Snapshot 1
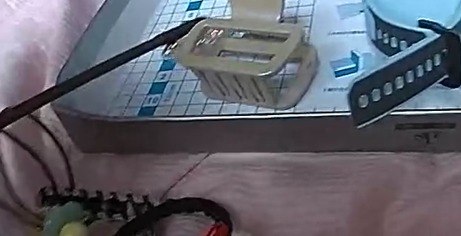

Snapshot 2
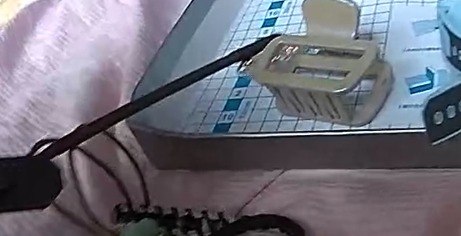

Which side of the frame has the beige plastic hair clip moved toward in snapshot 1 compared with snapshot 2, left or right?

left

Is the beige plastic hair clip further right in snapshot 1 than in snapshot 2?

no

